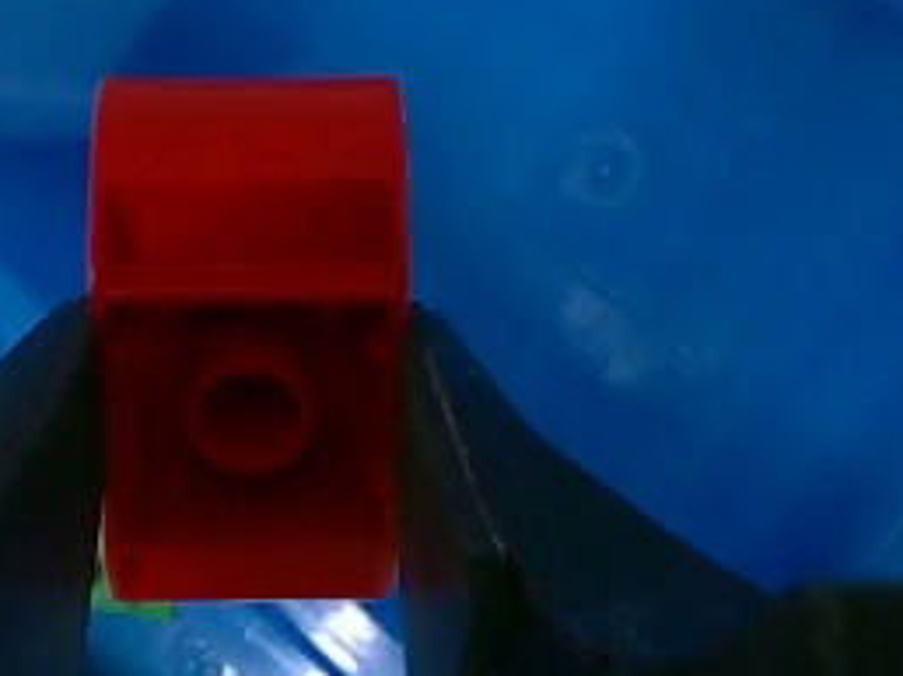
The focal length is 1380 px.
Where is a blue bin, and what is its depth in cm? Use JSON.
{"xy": [834, 148], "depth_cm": 28.5}
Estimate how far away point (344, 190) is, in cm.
13.6
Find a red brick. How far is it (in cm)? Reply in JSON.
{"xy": [250, 215], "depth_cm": 13.6}
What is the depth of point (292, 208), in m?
0.136
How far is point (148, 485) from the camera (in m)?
0.143
